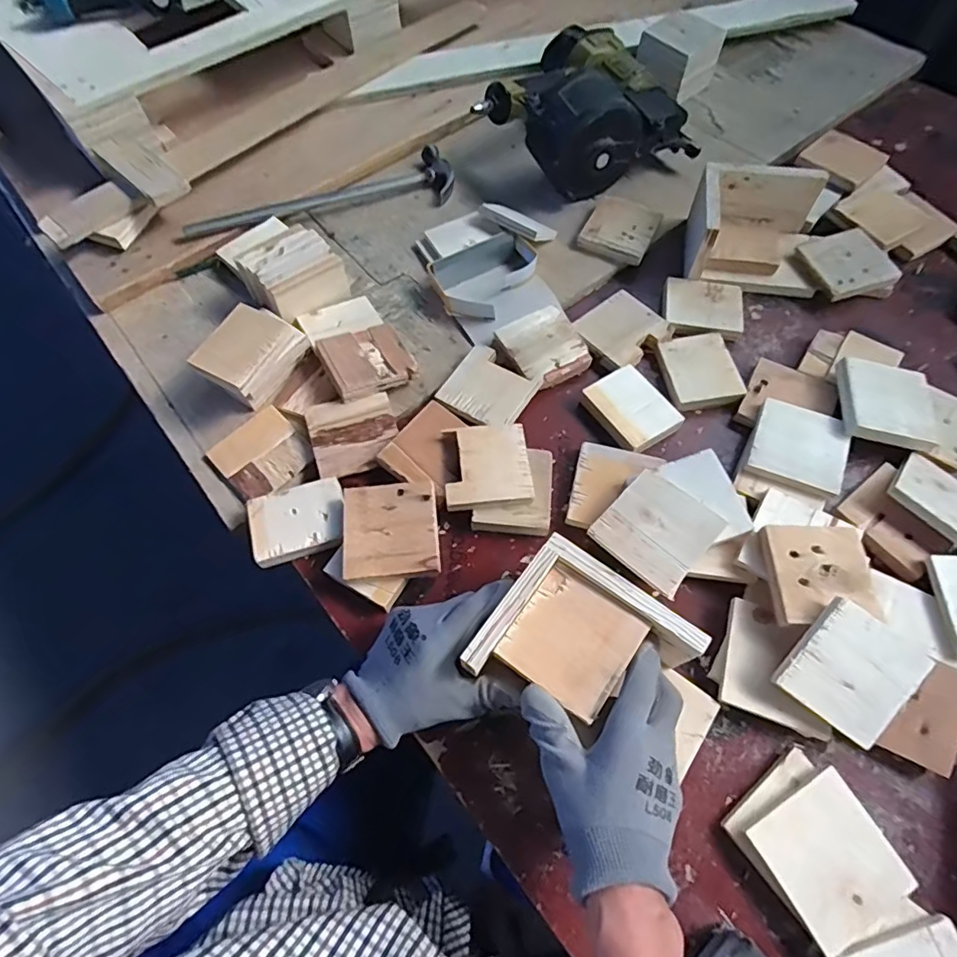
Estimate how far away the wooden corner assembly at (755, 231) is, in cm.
65.9
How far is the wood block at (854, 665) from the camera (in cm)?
44.0
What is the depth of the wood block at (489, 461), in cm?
54.4
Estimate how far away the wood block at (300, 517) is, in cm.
53.3
